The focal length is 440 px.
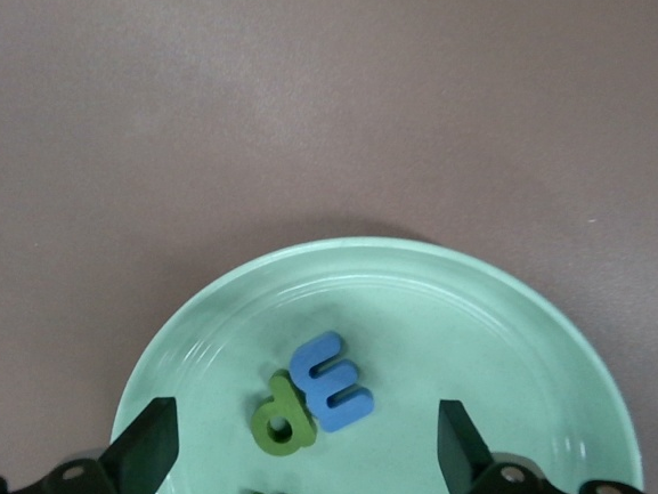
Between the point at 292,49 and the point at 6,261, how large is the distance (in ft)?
0.512

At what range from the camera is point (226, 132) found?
18.3cm

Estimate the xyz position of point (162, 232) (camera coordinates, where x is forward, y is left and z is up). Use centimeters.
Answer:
(19.0, 7.1, 0.6)

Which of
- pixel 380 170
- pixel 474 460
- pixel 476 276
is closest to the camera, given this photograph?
pixel 474 460

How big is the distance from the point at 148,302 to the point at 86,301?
0.095ft

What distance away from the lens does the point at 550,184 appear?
0.174 meters

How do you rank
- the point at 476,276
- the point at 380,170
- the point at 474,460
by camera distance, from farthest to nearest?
the point at 380,170, the point at 476,276, the point at 474,460

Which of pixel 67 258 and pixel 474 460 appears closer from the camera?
pixel 474 460

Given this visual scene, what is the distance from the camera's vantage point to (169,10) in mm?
180

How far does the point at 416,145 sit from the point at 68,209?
150mm

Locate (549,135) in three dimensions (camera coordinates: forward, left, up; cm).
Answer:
(17.2, -8.6, 4.4)

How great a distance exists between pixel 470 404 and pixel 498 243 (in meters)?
0.067

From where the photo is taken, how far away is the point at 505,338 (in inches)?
6.79

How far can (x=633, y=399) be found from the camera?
17.9cm

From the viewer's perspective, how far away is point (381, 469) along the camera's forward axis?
186 millimetres

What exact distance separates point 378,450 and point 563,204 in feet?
0.415

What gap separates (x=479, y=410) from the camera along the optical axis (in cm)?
17.9

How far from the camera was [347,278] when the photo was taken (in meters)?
0.174

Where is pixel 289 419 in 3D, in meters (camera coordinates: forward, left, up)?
(0.179, 0.016, -0.070)

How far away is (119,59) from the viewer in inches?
7.24

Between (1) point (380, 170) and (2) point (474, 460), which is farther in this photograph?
(1) point (380, 170)

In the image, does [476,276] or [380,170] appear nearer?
[476,276]

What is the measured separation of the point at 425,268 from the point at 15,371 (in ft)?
0.625
